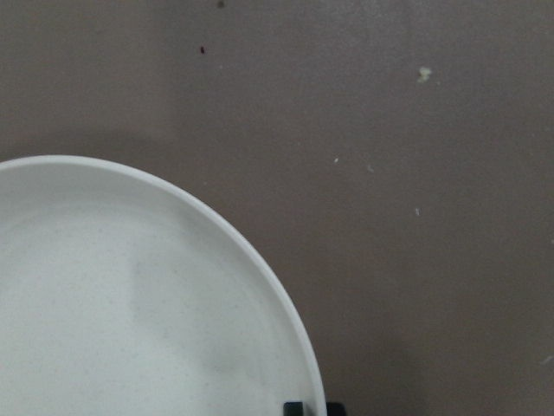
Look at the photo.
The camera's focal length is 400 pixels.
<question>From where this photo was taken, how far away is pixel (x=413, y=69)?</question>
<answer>15.5 cm.</answer>
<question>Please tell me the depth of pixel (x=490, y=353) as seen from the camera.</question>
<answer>15.5 cm.</answer>
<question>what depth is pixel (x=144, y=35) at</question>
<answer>16.7 cm.</answer>
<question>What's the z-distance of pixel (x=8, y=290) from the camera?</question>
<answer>16.4 cm.</answer>
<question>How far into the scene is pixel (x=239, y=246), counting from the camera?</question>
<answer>15.9 cm.</answer>
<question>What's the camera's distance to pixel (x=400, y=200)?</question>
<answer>15.7 cm.</answer>
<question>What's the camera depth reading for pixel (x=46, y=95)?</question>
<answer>17.3 cm.</answer>
